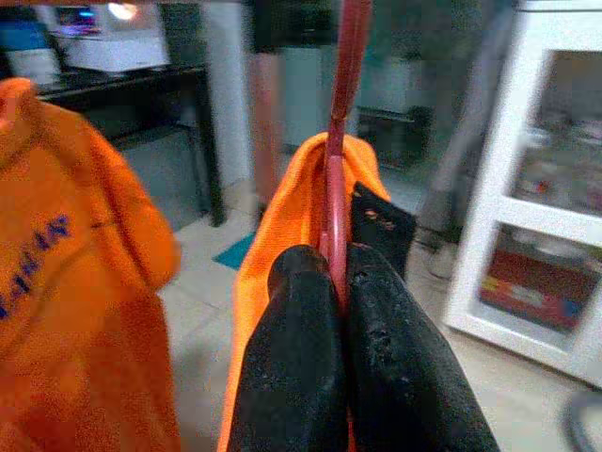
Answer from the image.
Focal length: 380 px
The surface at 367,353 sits 6.2cm from the camera.
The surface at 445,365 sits 6.1cm from the camera.
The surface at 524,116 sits 78.7cm from the camera.
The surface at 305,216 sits 13.5cm from the camera.
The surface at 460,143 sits 110.7cm from the camera.
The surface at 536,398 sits 92.7cm from the camera.
